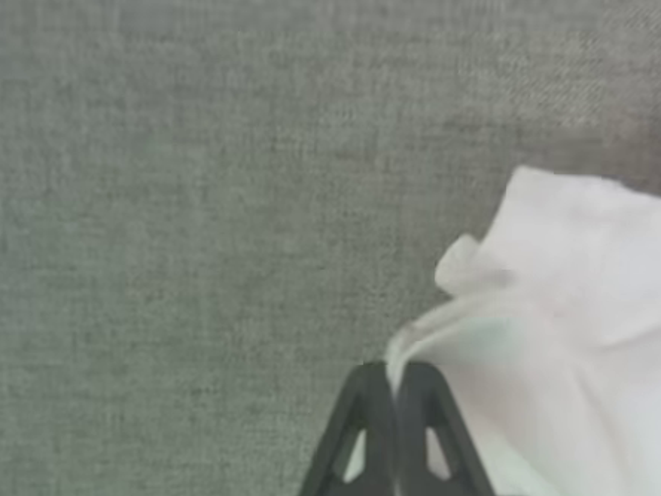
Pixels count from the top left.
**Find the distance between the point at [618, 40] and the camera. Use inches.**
about 5.4 in

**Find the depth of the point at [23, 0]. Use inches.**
about 5.4 in

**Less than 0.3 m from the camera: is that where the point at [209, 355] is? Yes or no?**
yes

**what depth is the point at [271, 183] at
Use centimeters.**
about 13.9 cm

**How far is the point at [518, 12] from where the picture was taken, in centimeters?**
about 13.7 cm

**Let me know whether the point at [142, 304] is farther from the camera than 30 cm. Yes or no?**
no

